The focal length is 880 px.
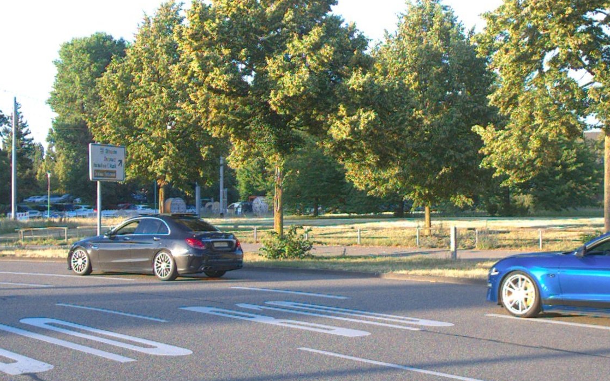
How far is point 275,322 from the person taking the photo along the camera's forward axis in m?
11.8

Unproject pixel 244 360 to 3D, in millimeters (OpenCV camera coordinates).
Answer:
(-603, 1624, 8795)

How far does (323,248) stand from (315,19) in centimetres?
745

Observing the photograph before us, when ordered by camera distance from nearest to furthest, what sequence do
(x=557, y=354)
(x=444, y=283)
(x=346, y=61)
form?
(x=557, y=354), (x=444, y=283), (x=346, y=61)

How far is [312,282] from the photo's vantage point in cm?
1843

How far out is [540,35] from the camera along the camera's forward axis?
18.9m

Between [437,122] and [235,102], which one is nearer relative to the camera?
[235,102]

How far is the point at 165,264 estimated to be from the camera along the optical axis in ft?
64.3

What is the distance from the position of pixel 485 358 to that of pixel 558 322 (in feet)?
11.0

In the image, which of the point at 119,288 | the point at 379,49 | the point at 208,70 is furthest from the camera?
the point at 379,49

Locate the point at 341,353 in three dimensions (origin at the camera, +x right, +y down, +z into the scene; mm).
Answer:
(383, 1640, 9273)

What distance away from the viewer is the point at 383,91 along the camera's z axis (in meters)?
25.8

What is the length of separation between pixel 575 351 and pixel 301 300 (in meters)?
5.89

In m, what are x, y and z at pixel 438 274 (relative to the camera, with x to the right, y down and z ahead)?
(2.98, 1.79, 19.66)

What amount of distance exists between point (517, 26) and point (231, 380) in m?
13.2

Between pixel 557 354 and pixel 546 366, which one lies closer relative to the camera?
pixel 546 366

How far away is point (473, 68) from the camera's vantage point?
3106 centimetres

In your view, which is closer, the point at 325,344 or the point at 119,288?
the point at 325,344

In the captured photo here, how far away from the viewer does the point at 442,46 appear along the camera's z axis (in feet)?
103

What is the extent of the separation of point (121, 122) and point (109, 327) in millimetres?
29114

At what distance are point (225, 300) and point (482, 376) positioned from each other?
7.31 meters

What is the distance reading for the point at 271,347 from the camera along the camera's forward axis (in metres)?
9.62

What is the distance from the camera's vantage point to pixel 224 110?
26.0m
